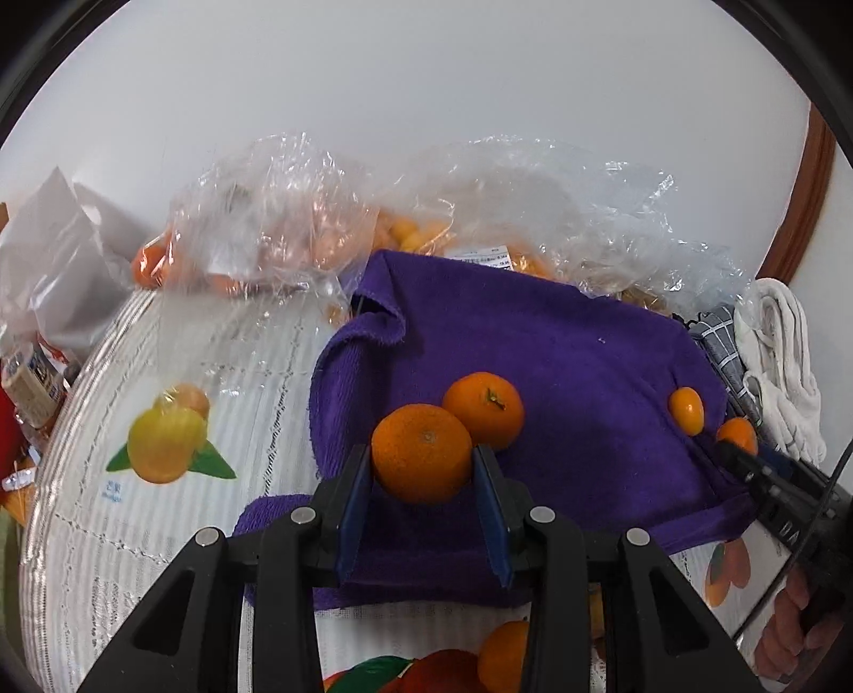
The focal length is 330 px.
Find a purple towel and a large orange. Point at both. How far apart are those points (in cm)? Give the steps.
Purple towel: at (600, 451), depth ≈ 18.2 cm
Large orange: at (419, 446), depth ≈ 10.9 cm
Gap in the image plane ≈ 11.7 cm
Depth gap = 18.2 − 10.9 = 7.3 cm
Distance = √(gap in the image plane² + depth gap²) = √(11.7² + 7.3²) = 13.8 cm
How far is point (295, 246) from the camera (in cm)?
20.6
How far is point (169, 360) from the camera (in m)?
0.171
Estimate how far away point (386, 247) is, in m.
0.237
